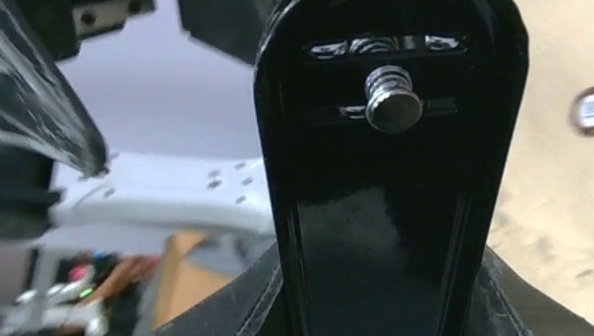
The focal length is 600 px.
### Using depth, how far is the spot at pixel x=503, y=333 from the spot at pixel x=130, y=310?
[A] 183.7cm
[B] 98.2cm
[A] 183.7cm

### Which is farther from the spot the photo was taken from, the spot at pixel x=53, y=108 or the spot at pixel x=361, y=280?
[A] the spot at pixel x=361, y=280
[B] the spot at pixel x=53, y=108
[B] the spot at pixel x=53, y=108

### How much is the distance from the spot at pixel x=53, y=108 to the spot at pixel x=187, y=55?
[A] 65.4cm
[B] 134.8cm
[A] 65.4cm

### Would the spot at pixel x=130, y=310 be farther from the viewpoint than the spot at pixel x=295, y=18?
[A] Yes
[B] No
[A] Yes

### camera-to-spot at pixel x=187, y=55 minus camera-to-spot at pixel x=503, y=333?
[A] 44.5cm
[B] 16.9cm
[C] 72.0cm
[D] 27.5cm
[C] 72.0cm

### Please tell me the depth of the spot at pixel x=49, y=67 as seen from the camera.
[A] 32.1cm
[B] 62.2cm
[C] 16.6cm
[C] 16.6cm

